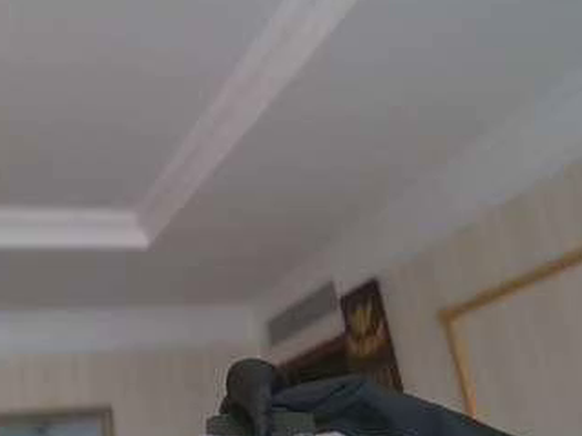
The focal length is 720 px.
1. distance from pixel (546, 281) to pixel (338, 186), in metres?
I get 0.852 m.
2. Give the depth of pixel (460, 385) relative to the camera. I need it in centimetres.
286.9 cm or so.
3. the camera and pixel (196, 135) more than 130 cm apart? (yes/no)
yes
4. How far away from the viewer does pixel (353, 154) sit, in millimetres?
About 2670 mm from the camera.
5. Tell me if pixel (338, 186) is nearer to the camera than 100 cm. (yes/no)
no
